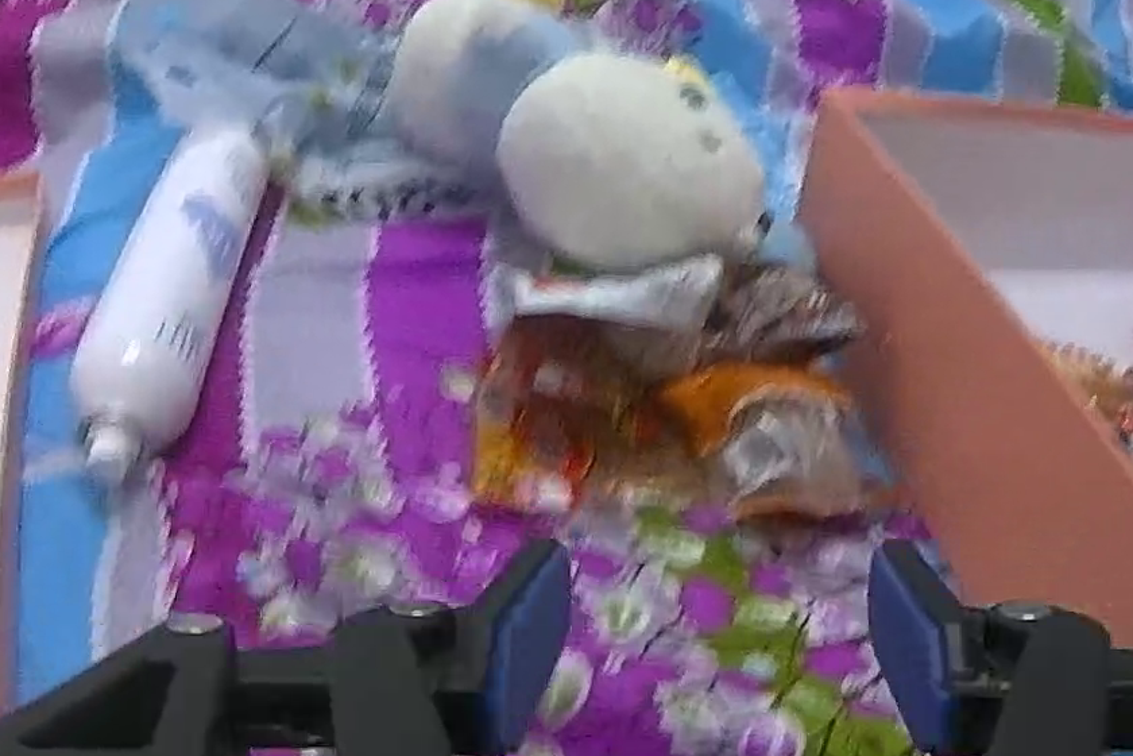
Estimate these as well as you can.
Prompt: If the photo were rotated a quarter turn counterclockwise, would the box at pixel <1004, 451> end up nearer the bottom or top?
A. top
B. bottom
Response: A

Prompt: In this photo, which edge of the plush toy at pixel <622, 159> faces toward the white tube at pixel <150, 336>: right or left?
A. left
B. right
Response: A

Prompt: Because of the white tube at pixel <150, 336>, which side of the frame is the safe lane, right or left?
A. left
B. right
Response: B

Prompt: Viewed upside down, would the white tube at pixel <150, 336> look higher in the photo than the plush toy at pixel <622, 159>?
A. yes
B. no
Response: A

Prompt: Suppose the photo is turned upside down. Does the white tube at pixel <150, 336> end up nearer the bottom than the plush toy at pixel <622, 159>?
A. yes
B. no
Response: B

